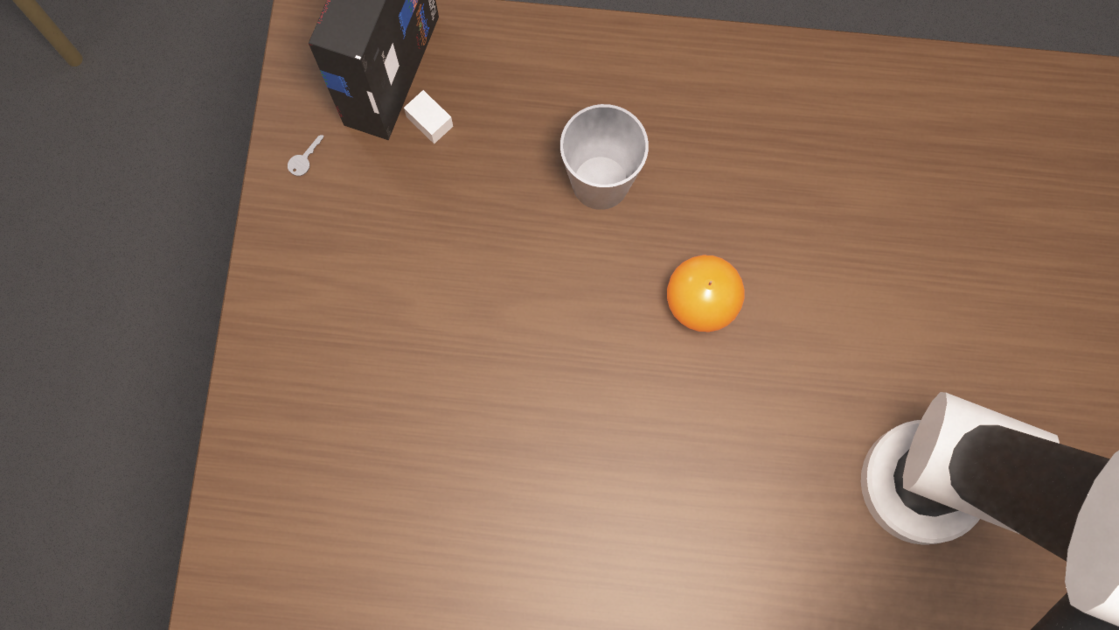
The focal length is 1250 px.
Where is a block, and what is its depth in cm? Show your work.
Pixel: (428, 116)
Opposite edges: (412, 100), (445, 133)
Apparent size = √((445 − 412)² + (133 − 100)²) = 47 px
Physical size ≈ 5.3 cm
Depth = focal length × physical size / apparent size = 1250 × 5.3 / 47 = 141.0 cm
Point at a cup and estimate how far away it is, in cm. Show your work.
Pixel: (603, 154)
Opposite edges: (591, 107), (622, 198)
Apparent size = √((622 − 591)² + (198 − 107)²) = 96 px
Physical size ≈ 10.2 cm
Depth = focal length × physical size / apparent size = 1250 × 10.2 / 96 = 132.8 cm
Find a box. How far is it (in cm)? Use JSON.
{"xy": [371, 57], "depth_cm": 124.5}
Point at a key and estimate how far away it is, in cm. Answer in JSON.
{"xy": [302, 160], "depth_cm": 140.6}
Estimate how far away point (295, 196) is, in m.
1.399
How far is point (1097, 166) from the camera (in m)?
1.410
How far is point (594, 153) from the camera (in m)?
1.397
